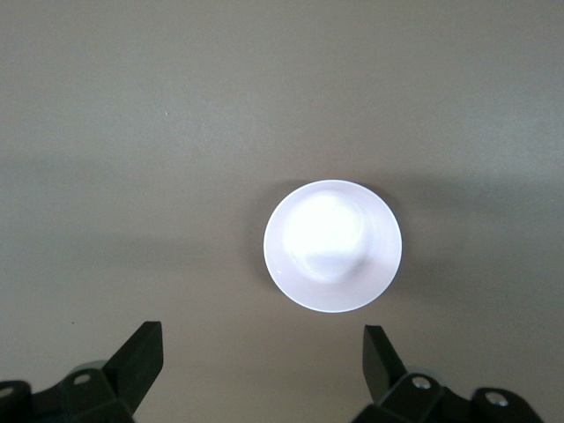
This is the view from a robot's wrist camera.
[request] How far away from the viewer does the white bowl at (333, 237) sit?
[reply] approximately 33.9 cm
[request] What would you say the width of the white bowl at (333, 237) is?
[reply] approximately 12.1 cm
